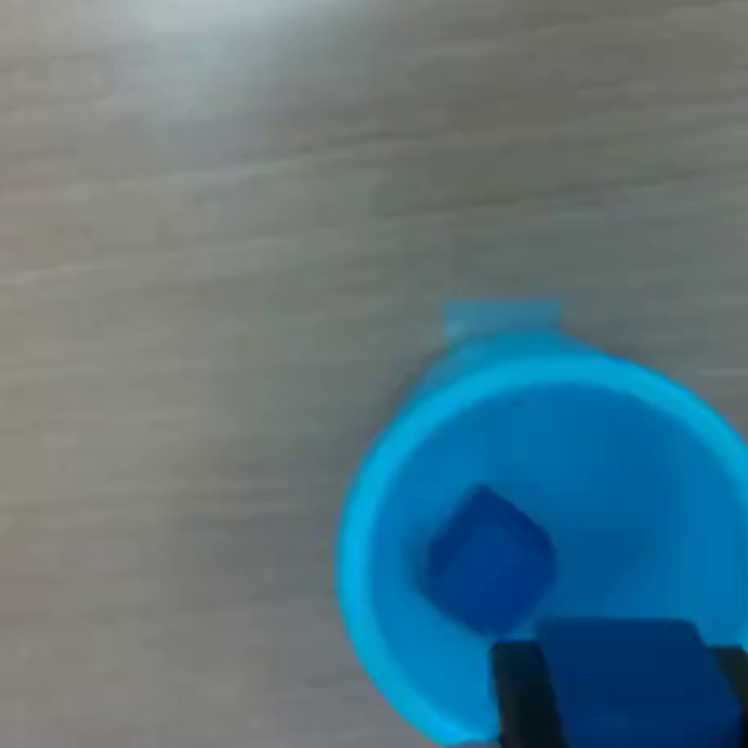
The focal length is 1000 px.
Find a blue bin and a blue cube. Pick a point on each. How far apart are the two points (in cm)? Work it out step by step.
Blue bin: pixel (651, 500), depth ~ 28.1 cm
Blue cube: pixel (490, 559), depth ~ 26.8 cm
Difference in the image plane ~ 4.8 cm
Depth difference = 28.1 - 26.8 = 1.3 cm
Distance = sqrt(difference in the image plane**2 + depth difference**2) = sqrt(4.8**2 + 1.3**2) = 5.0 cm
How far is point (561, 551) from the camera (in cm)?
29.1
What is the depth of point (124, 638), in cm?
30.8
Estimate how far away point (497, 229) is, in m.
0.284
